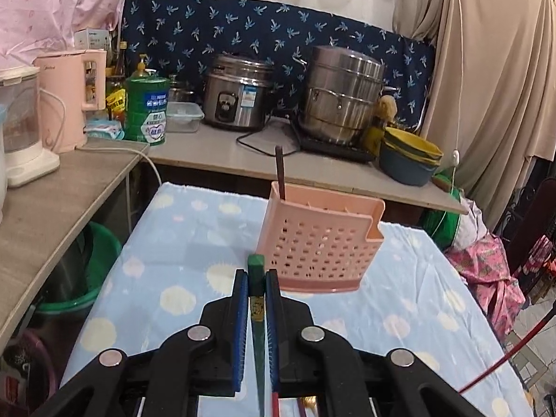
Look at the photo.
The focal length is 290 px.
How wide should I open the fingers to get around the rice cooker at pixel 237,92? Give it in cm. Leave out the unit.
23.4
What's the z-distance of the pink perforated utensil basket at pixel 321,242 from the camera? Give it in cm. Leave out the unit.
38.4
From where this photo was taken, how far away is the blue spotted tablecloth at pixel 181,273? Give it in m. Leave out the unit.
0.402
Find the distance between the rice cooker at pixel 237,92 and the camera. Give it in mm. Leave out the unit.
923
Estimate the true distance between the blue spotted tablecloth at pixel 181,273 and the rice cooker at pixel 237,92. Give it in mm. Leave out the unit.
705
